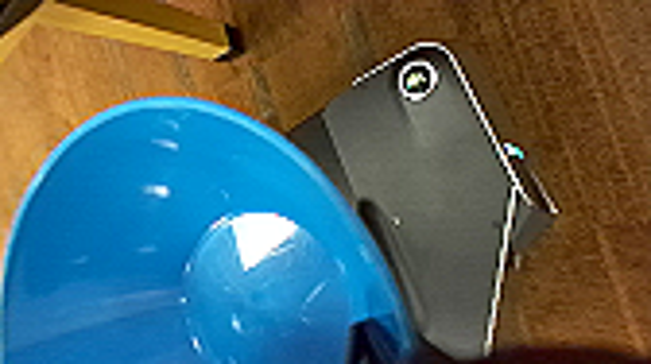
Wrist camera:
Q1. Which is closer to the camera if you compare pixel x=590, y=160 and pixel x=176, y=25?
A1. pixel x=590, y=160

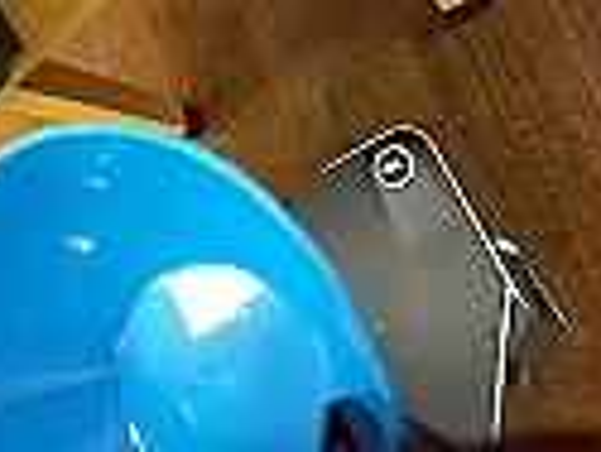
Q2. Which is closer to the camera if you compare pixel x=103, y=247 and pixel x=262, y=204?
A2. pixel x=262, y=204

